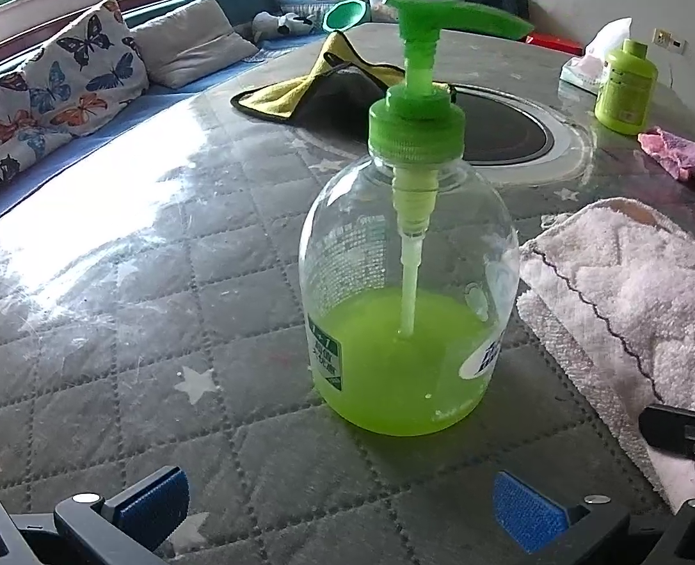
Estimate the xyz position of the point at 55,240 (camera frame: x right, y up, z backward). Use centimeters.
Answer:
(-23.6, 4.2, -33.4)

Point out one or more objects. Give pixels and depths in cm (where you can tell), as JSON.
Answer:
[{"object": "clear green-pump soap bottle", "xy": [407, 302]}, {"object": "quilted grey table", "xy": [97, 315], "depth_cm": 26.2}]

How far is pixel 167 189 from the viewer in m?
0.379

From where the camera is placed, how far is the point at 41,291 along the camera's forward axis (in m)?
0.285

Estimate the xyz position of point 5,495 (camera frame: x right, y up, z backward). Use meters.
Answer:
(-0.167, -0.095, -0.168)

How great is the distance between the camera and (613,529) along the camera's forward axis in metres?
0.071

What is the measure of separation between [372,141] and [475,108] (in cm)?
44.5

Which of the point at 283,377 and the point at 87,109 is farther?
the point at 87,109

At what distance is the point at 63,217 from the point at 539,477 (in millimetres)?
405

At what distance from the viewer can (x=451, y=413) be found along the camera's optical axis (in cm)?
18.5

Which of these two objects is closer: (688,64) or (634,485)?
(634,485)

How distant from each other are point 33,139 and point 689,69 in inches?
112.96

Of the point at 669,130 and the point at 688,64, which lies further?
the point at 688,64

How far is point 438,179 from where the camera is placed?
0.145 m

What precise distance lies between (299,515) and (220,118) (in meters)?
0.460

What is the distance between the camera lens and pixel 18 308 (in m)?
0.274

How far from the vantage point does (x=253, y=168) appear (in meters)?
0.398

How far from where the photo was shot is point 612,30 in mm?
561
